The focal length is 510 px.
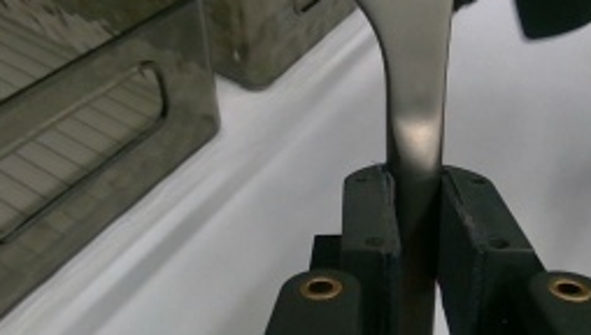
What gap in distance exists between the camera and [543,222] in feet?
0.732

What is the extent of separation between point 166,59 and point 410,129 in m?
0.135

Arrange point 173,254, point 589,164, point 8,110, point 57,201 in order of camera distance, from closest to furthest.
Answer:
point 8,110 → point 57,201 → point 173,254 → point 589,164

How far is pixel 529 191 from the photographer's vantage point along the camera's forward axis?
23.6 cm

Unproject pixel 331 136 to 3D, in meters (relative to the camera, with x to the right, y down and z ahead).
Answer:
(0.019, -0.016, 0.262)

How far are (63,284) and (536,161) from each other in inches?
8.76

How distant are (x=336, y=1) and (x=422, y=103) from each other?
0.233m

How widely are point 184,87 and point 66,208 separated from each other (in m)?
0.067

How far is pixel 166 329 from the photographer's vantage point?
19.2cm

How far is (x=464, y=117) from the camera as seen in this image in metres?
0.272

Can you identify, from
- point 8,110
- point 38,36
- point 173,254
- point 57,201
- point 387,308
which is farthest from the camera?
point 38,36

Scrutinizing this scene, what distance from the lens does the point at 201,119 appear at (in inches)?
9.58

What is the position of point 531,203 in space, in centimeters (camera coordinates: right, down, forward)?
(11.5, 1.8, 23.1)

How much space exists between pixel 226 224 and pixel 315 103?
9.0 centimetres

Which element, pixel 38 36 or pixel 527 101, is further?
pixel 38 36

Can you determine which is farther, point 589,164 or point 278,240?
point 589,164

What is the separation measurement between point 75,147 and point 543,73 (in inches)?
10.46

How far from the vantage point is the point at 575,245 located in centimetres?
21.4

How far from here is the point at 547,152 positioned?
0.253 metres

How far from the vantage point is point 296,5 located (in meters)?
0.273

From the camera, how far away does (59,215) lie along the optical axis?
0.196 metres

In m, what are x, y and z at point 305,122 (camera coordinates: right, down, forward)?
(0.006, -0.024, 0.269)

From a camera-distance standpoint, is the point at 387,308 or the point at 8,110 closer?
the point at 387,308
